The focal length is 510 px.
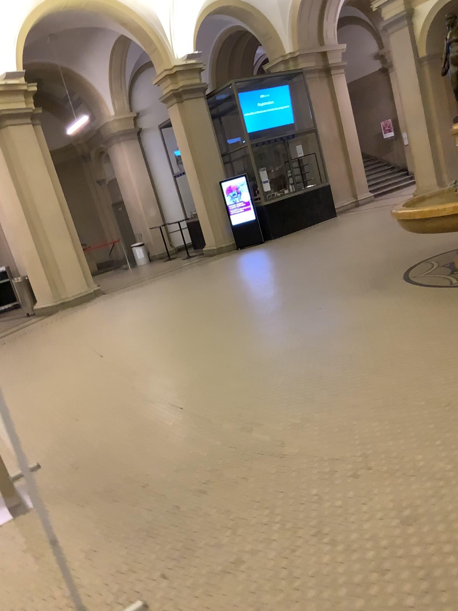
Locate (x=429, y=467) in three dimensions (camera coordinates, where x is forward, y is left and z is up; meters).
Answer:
(2.32, -0.92, -0.77)

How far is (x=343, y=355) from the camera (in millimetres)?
3955

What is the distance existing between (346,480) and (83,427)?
2254 millimetres

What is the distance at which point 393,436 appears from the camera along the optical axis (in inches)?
104

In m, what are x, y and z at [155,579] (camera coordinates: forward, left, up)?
(2.08, 0.30, -1.15)

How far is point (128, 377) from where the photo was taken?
15.8 feet

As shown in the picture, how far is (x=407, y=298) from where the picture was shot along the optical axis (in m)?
4.90

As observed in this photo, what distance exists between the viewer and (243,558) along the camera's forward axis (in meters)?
2.06

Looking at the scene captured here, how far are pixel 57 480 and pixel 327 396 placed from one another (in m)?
1.80

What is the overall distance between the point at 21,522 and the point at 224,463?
1146 millimetres

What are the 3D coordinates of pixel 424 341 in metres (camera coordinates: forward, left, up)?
(3.79, -1.47, -0.32)

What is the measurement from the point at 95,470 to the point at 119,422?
661 millimetres

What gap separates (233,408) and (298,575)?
167cm

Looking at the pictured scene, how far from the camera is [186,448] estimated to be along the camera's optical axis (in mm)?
3129

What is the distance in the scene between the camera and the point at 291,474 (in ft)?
8.38

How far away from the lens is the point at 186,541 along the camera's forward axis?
2268 millimetres

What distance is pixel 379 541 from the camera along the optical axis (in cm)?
195
